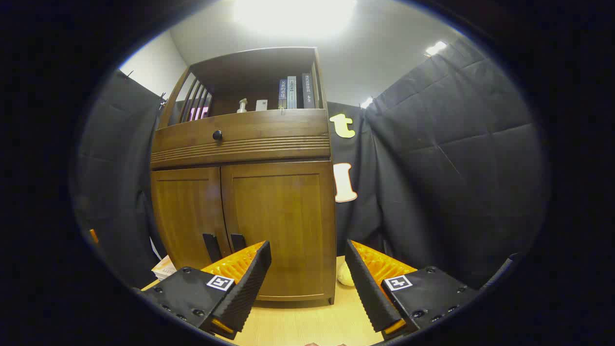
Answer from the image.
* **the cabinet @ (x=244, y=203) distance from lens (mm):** 358
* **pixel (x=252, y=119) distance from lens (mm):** 379
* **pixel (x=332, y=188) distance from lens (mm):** 384
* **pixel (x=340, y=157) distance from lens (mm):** 1166
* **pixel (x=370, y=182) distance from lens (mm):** 1135
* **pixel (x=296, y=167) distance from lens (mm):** 379
